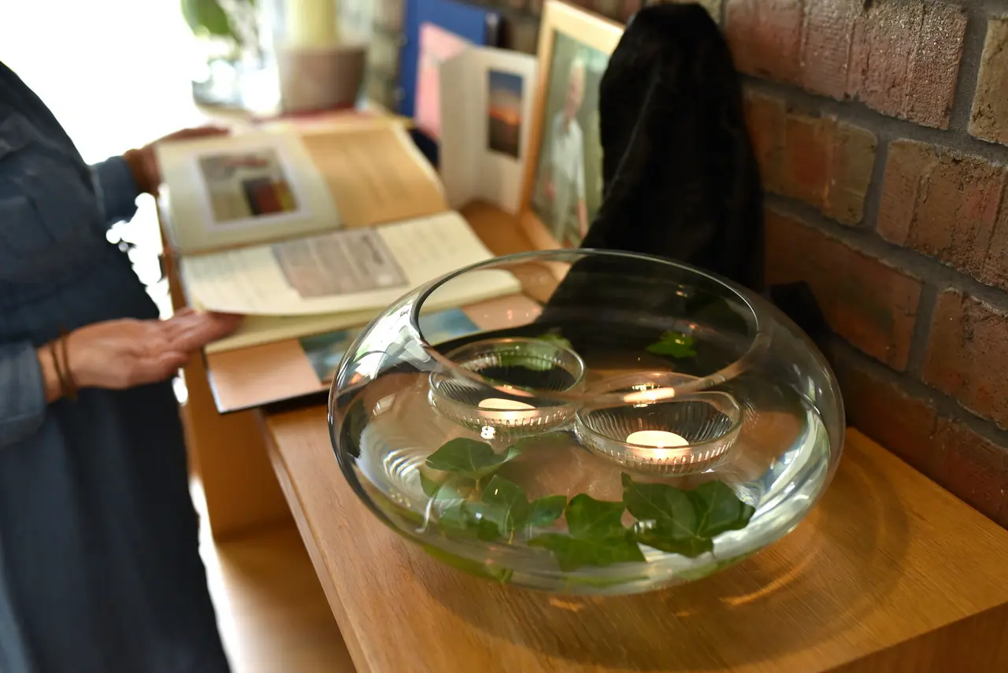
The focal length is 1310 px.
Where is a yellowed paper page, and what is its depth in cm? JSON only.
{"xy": [342, 270], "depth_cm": 107.3}
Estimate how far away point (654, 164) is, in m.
0.913
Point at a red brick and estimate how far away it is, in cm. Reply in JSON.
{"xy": [846, 287], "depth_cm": 87.0}
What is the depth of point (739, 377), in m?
0.757
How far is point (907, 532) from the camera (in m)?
0.788
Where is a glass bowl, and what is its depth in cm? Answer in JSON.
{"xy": [587, 419], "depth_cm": 75.9}
